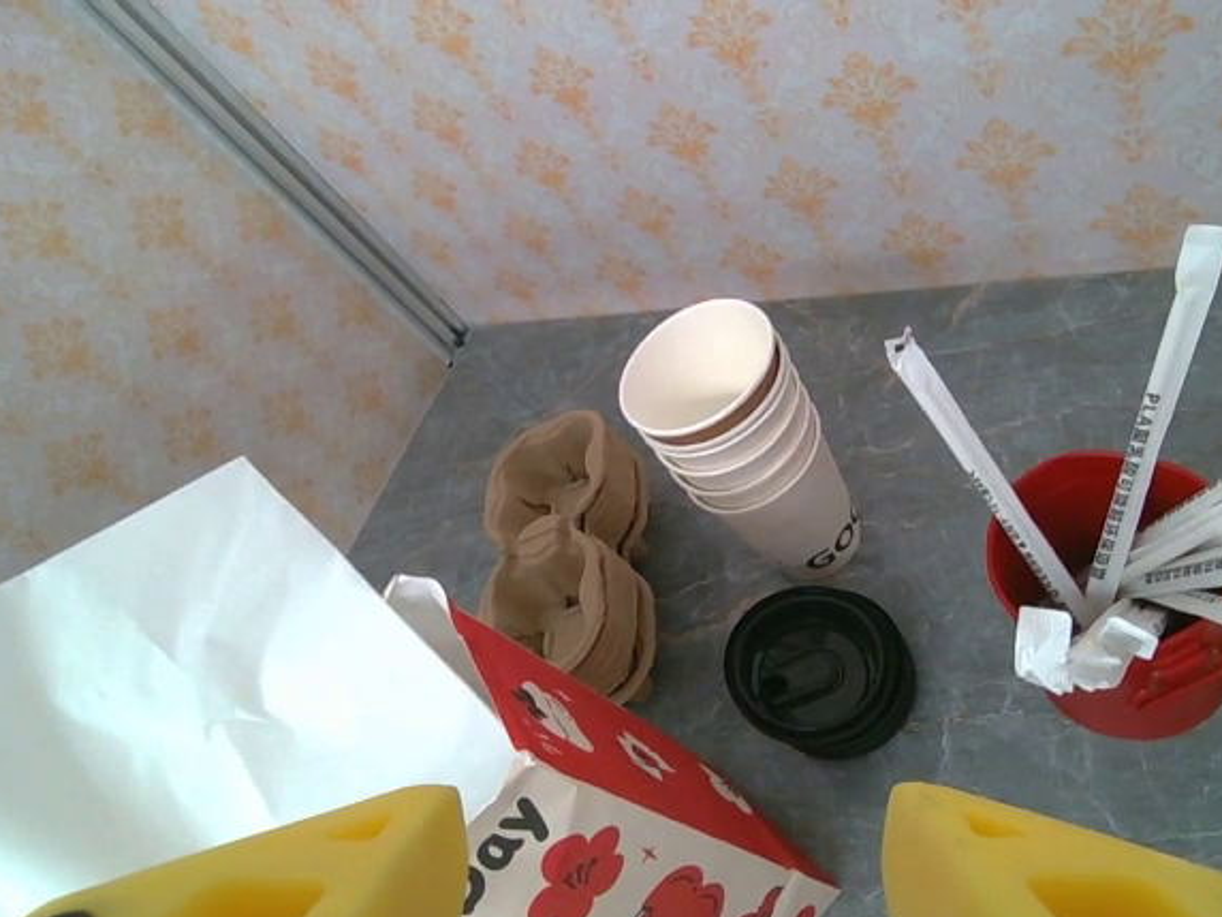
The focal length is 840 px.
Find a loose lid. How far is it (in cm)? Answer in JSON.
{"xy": [821, 670], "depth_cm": 45.4}
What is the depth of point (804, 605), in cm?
46.7
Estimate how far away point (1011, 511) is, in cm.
36.4
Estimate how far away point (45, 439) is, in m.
0.681
